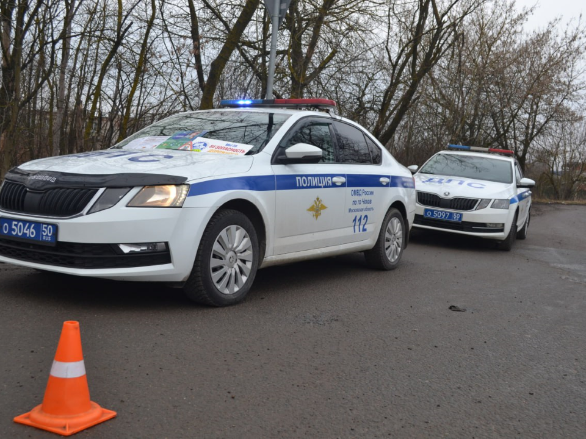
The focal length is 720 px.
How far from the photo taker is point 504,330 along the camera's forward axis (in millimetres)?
5551

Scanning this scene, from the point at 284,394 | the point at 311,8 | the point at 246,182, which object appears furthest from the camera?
the point at 311,8

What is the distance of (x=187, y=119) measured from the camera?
273 inches

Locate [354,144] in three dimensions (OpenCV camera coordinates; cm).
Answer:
(66, -79, 761)

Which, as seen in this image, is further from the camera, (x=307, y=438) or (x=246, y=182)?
(x=246, y=182)

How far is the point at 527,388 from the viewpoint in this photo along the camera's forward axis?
13.4 ft

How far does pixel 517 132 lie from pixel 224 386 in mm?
29710

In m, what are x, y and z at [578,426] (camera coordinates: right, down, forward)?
(1.41, 1.03, 3.55)

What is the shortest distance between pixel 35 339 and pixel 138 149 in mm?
2421

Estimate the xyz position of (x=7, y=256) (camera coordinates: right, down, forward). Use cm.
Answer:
(-209, 27, 524)

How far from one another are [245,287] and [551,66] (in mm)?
25265

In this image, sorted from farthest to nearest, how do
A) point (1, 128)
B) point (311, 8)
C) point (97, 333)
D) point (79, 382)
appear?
point (311, 8)
point (1, 128)
point (97, 333)
point (79, 382)

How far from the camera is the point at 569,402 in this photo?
391cm

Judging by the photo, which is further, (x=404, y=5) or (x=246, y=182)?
(x=404, y=5)

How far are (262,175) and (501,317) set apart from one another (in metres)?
2.32

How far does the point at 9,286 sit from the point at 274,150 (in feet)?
7.98

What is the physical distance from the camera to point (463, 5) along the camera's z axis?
21734 millimetres

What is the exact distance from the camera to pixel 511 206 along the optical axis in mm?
11648

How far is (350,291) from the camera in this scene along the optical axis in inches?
267

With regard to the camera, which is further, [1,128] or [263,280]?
[1,128]

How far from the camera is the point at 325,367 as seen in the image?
13.9ft

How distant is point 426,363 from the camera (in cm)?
447

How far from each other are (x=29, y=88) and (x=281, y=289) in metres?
6.17
